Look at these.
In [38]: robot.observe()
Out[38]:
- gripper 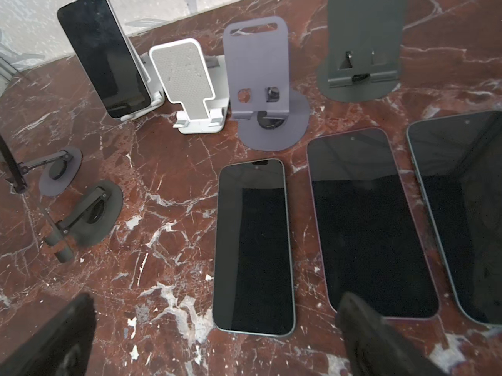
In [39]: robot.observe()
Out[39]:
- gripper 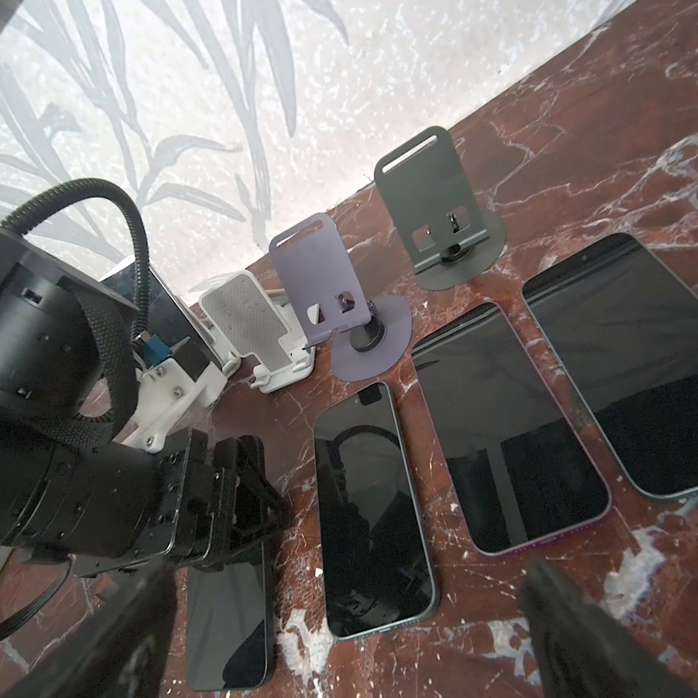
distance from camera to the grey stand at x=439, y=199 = 28.8 cm
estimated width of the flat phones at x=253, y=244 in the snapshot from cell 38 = 7.0 cm
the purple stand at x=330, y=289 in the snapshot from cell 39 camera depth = 29.6 cm
